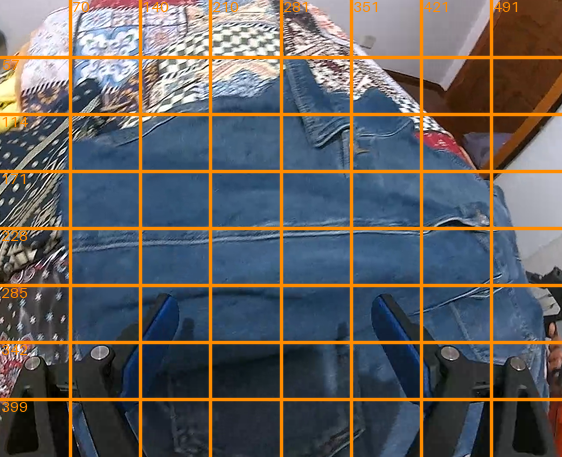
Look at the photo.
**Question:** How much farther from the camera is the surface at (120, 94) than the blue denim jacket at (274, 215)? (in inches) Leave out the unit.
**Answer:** 4.6

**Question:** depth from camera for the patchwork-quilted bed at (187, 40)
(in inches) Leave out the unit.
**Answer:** 12.3

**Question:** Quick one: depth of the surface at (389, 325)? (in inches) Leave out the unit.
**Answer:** 3.6

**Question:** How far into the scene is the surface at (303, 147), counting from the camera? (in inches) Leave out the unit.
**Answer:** 9.6

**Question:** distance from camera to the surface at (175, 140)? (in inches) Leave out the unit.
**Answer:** 8.2

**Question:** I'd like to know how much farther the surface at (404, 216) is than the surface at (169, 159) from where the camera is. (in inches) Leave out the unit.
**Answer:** 1.4

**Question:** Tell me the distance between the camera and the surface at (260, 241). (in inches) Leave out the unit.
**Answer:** 7.4

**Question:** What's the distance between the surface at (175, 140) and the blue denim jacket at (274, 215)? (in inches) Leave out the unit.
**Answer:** 4.2

